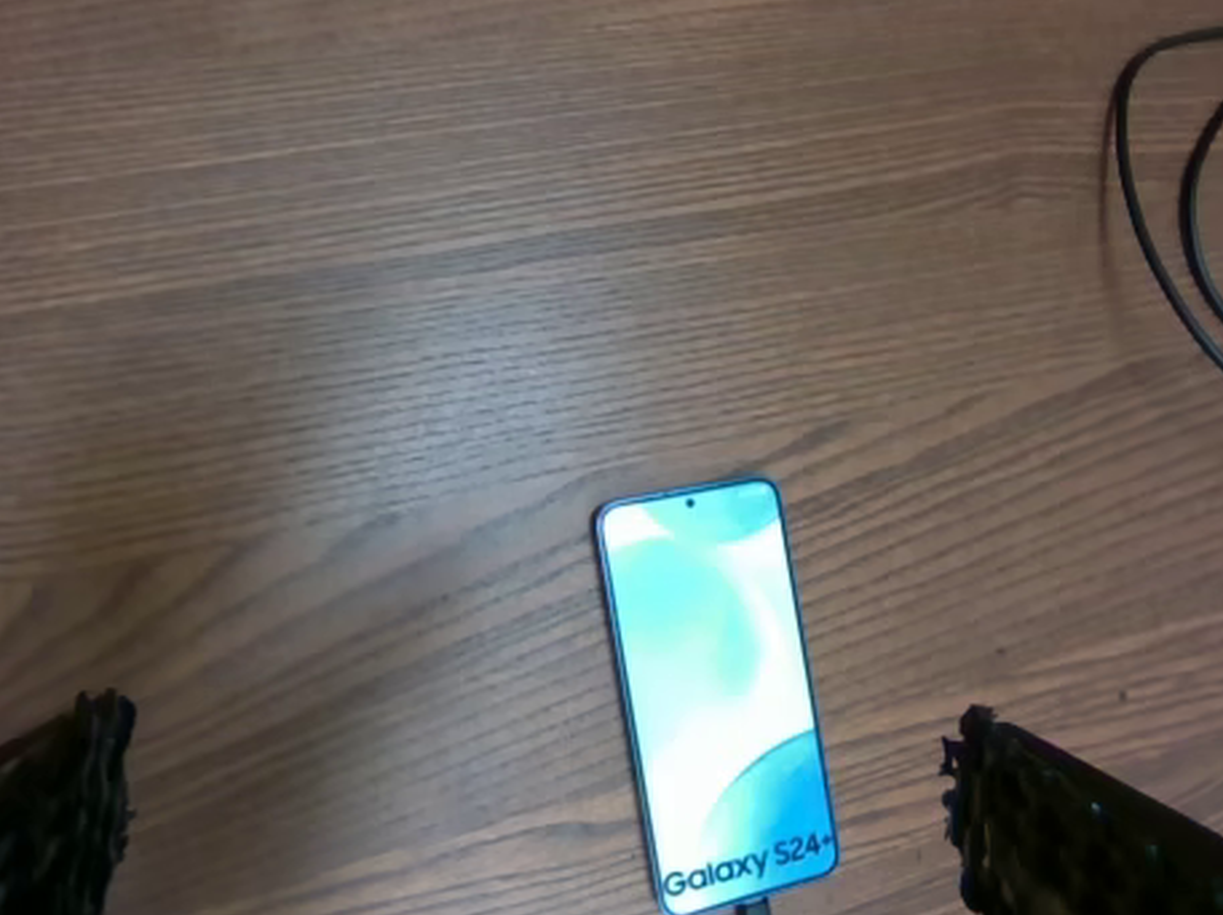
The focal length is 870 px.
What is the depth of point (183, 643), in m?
0.290
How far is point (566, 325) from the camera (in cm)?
32.6
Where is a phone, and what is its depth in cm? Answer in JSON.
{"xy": [715, 680], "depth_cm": 32.4}
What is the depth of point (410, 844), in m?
0.304
